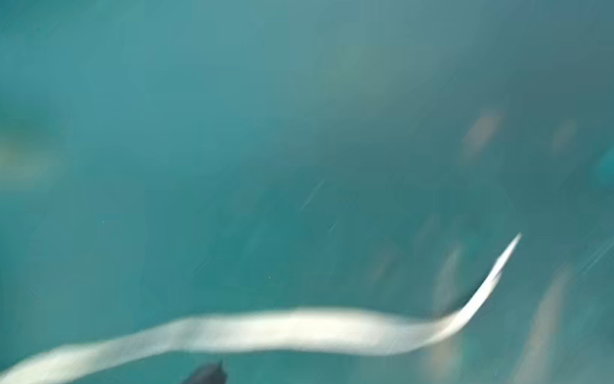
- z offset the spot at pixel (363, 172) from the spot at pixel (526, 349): 2.0 inches.
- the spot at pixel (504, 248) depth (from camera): 9.4 inches.
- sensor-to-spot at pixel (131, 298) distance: 13.4 inches.
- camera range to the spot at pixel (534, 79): 9.3 inches.
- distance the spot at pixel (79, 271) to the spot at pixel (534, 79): 11.5 inches.
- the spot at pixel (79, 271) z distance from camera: 14.3 inches.
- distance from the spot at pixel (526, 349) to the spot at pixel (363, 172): 4.6 inches.
